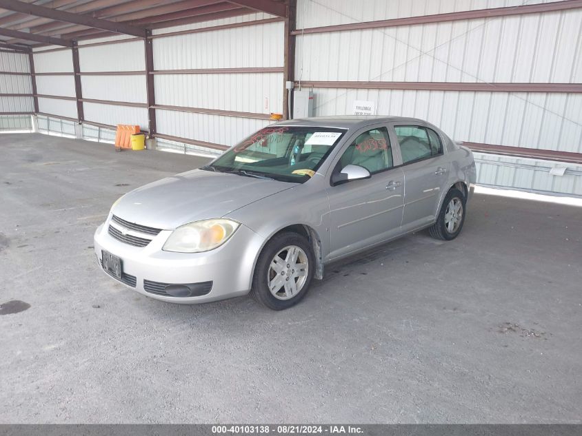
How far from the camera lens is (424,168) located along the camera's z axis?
4817 millimetres

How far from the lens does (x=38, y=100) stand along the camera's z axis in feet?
81.3

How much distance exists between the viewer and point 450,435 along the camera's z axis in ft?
7.70

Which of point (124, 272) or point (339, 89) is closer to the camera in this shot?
point (124, 272)

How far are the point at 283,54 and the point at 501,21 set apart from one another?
210 inches

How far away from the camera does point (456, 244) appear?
5455mm

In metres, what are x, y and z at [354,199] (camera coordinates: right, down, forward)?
(0.57, -0.17, 4.03)

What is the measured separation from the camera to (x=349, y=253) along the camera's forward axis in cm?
415

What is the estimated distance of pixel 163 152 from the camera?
1575 centimetres

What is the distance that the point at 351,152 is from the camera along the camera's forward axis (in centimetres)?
412

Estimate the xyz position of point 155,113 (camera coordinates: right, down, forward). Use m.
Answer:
(-4.98, -3.85, 16.56)

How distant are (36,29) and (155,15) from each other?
29.4 feet

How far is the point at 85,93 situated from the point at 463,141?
17.7 metres

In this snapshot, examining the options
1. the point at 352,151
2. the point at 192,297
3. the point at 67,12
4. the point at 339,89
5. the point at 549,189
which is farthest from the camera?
the point at 67,12

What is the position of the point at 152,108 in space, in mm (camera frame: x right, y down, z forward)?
(-5020, -3981, 16356)

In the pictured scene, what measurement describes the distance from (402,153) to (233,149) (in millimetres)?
1772

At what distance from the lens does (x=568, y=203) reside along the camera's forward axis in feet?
25.5

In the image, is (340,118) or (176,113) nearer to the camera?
(340,118)

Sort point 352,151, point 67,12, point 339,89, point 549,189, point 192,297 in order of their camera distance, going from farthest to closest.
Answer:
point 67,12 > point 339,89 > point 549,189 > point 352,151 > point 192,297

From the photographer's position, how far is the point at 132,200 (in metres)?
3.74

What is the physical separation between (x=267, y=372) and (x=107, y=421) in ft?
3.16

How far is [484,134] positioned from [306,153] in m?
5.69

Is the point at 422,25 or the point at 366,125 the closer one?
the point at 366,125
